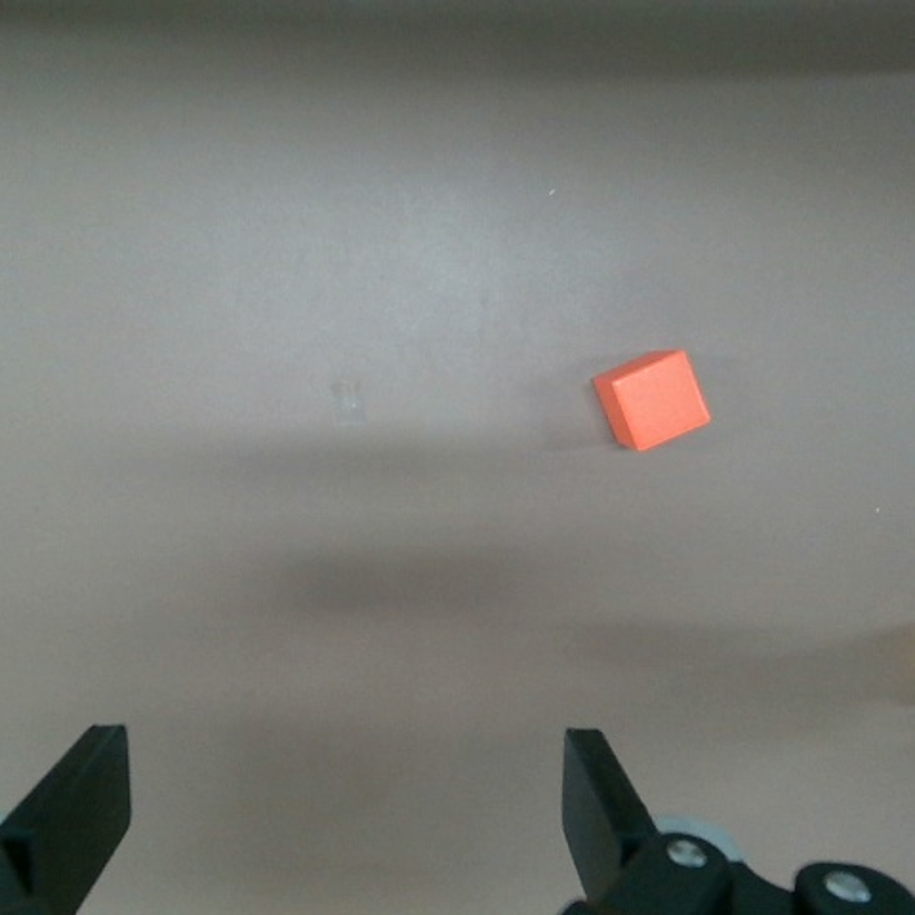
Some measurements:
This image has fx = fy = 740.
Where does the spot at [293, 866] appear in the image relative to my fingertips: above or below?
below
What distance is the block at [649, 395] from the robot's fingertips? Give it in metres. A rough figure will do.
~0.35 m
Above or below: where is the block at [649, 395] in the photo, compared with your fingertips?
above
